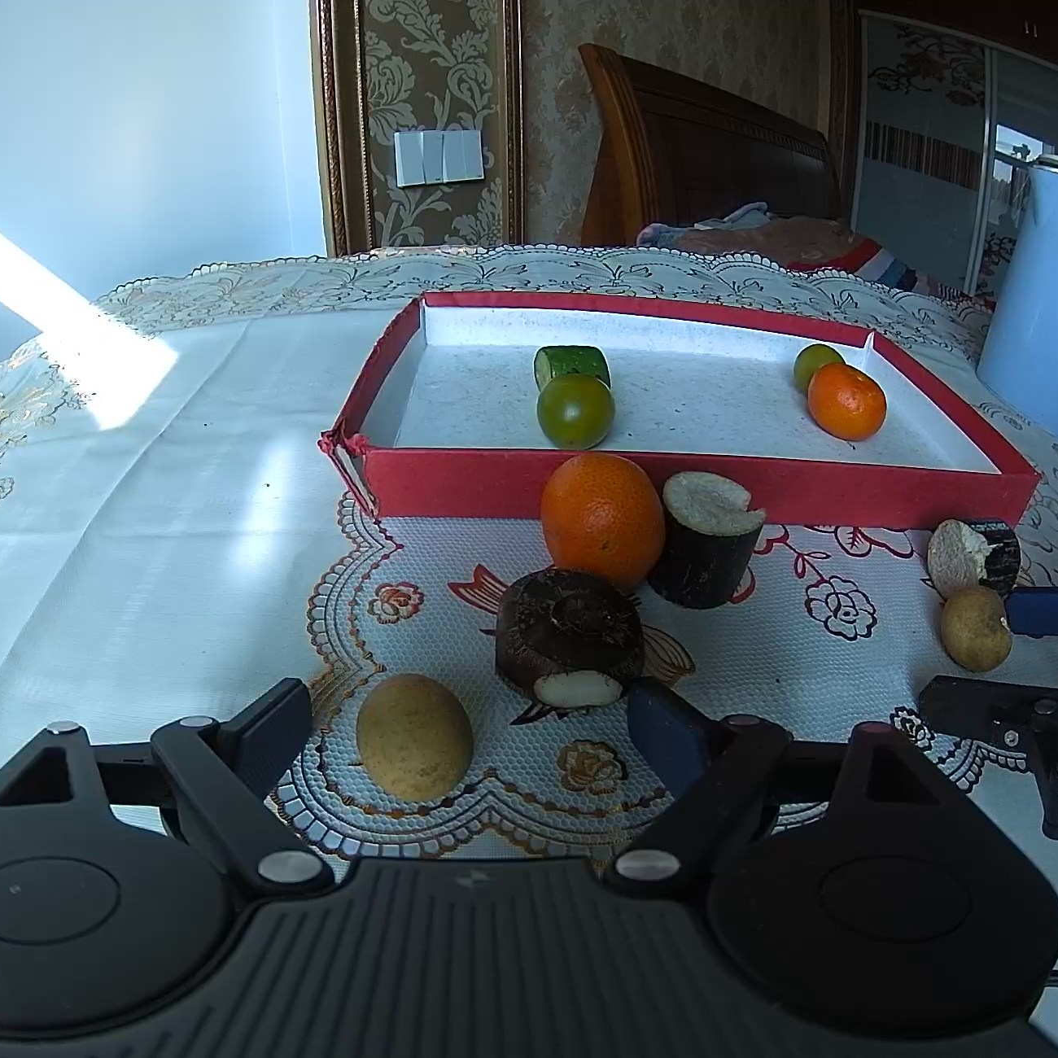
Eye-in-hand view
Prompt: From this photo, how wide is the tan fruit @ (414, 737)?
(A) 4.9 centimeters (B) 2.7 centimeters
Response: B

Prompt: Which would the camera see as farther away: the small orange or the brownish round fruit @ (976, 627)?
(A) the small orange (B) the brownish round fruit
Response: A

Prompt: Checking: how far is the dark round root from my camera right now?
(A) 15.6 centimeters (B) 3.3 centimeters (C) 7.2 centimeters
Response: A

